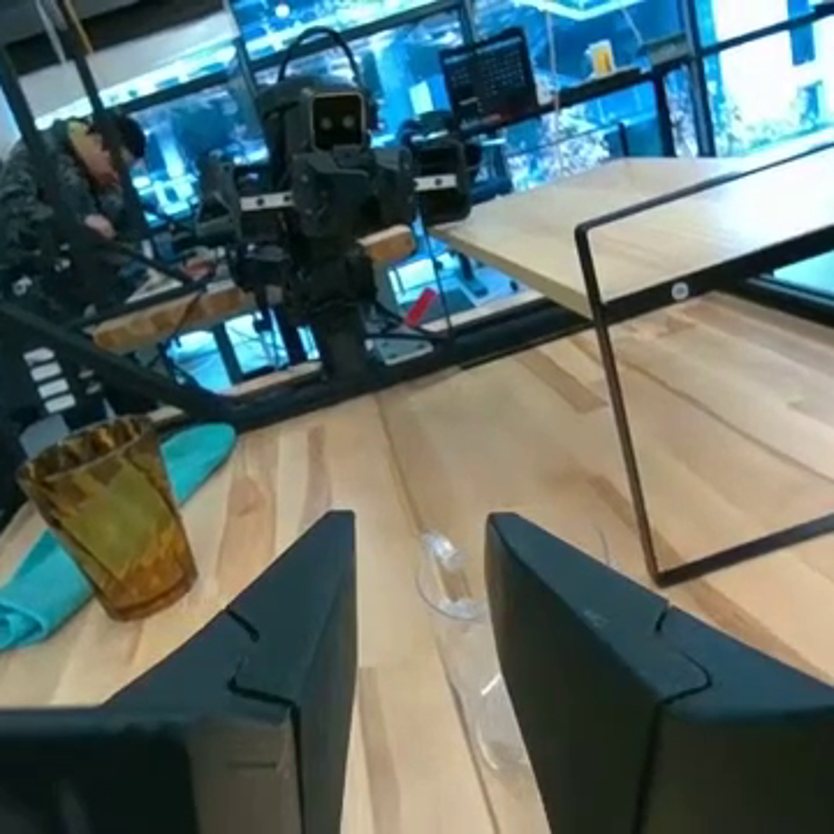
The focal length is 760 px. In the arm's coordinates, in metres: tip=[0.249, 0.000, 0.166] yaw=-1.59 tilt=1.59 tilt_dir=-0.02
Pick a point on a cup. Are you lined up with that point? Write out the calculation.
Cup: at (450, 578)
Going straight down, the gripper lands: below the image
Error right in the image ≈ -0.017 m
Error up in the image ≈ 0.276 m
Image right, in the arm's axes = (cos(yaw), sin(yaw)) = (cos(-1.59), sin(-1.59)) = (-0.019, -1.000)
Image up, in the arm's axes = (-sin(yaw), cos(yaw)) = (1.000, -0.019)
Move = error right · image right + error up · image up = -0.017 · (-0.019, -1.000) + 0.276 · (1.000, -0.019) = (0.276, 0.012) m
Goal = tip + move = (0.249, 0.000) + (0.276, 0.012) = (0.525, 0.012) m
Length of the move = √(0.276² + 0.012²) = 0.276 m
Lined up (within 0.02 m)? 0.276 ≥ 0.02, so no
